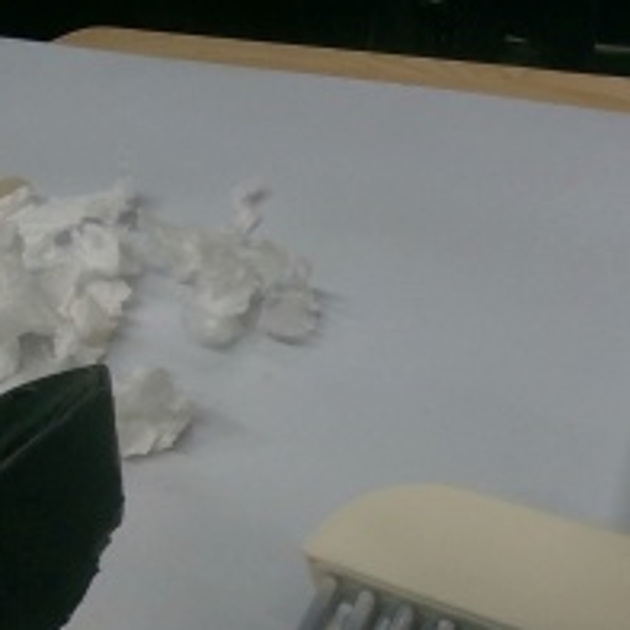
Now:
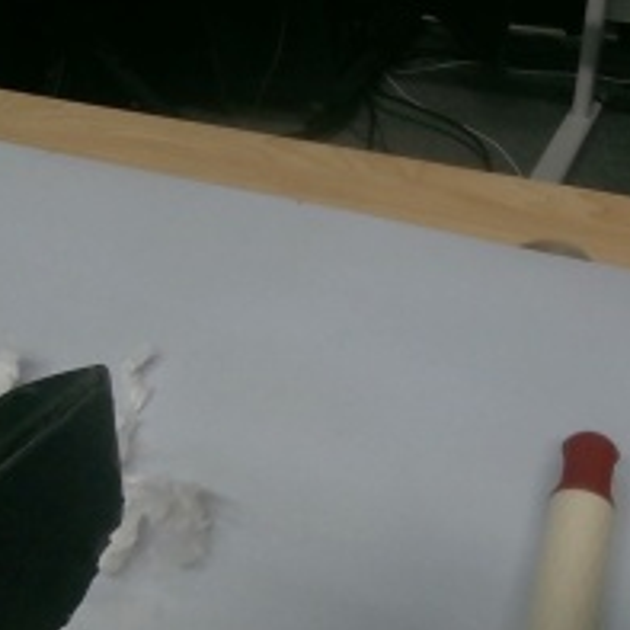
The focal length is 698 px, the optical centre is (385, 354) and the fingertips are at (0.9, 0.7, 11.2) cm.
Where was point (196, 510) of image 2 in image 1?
[308, 291]
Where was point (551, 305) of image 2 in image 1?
out of view
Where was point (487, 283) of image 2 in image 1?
[604, 138]
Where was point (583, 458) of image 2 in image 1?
out of view
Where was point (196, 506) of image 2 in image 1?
[308, 289]
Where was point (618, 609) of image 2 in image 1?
out of view
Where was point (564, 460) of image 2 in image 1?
out of view
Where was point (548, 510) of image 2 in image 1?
out of view
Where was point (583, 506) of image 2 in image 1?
out of view
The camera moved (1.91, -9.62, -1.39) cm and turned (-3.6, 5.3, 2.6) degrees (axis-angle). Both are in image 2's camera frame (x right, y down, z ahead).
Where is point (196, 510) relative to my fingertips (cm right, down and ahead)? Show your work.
Same point in image 1: (308, 291)
Lens distortion: small
With the camera's turn undone = (308, 291) rotated by (3.6, -5.3, -2.6) degrees = (237, 250)
Parallax in y = 250 - 510 = -260 px
Pixels from centre = 250 - 354 = -104 px
Depth = (focal length * move down - pixels from centre * move ahead) / parallax = (698 * (-9.62) - (-104) * (-1.39)) / (-260) = (-6714.76 - 144.56) / (-260) = -6859.32 / (-260) = 26.4 cm
Right of the camera = (x - centre x) * depth / focal length = (196 - 385) * 26.4 / 698 = -7.1 cm
Down from the camera = (y - centre y) * depth / focal length = (510 - 354) * 26.4 / 698 = 5.9 cm
Offset = (right, down, depth) - fingertips = (-7.1, 5.9, 26.4) - (0.9, 0.7, 11.2) = (-8.0, 5.2, 15.2) cm
Between the fingers? no
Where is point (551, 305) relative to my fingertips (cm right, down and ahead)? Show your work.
Same point in image 1: out of view, so can't triangulate
Estimated depth: about 34.6 cm
Right of the camera = (x - centre x) * depth / focal length = (551 - 385) * 34.6 / 698 = 8.2 cm
Down from the camera = (y - centre y) * depth / focal length = (305 - 354) * 34.6 / 698 = -2.4 cm
Offset = (right, down, depth) - fingertips = (8.2, -2.4, 34.6) - (0.9, 0.7, 11.2) = (7.3, -3.1, 23.4) cm
Between the fingers? no
